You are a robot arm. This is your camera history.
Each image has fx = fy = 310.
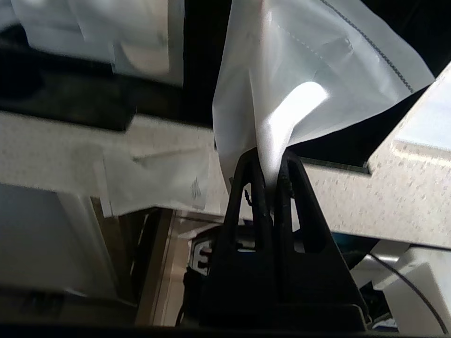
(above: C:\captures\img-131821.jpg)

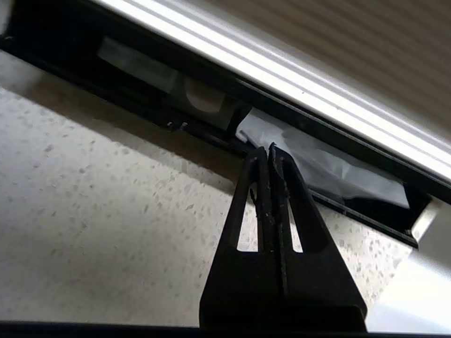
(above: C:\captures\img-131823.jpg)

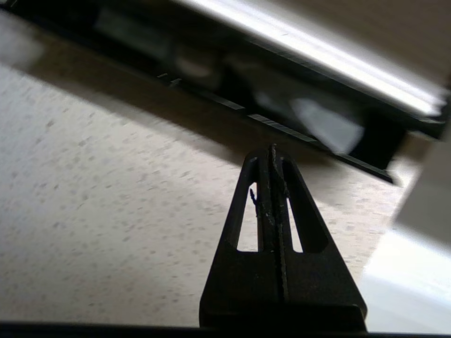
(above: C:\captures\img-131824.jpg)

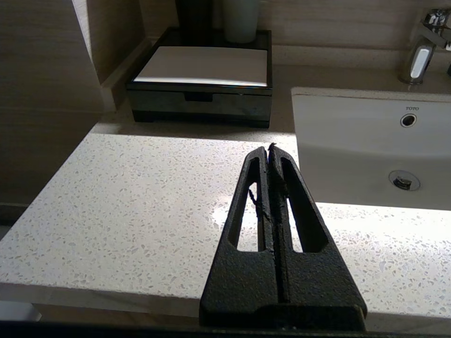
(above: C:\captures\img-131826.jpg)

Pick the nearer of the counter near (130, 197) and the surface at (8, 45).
The closer one is the counter near (130, 197).
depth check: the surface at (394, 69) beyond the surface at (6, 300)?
Yes
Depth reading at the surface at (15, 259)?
It's about 31.2 centimetres away.
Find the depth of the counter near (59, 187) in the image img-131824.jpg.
Maybe 21.7 centimetres.
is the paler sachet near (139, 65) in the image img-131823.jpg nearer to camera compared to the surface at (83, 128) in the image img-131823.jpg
Yes
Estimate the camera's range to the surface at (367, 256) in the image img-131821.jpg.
Roughly 41.7 centimetres from the viewpoint.
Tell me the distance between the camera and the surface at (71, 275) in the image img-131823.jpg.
Close to 21.7 centimetres.
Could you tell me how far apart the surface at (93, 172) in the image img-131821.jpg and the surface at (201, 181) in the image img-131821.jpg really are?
approx 9.2 centimetres
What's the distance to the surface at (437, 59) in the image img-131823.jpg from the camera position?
That's 11.5 centimetres.
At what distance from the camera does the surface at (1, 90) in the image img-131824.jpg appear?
Around 20.7 centimetres.
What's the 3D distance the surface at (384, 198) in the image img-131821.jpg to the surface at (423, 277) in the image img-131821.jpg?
It's about 23.3 centimetres.
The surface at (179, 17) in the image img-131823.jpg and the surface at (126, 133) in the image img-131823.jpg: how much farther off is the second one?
The gap is 7.7 centimetres.
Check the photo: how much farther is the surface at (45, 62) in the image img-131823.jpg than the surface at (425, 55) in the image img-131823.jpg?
Close to 3.2 centimetres.
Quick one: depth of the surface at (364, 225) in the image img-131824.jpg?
I'd estimate 21.7 centimetres.
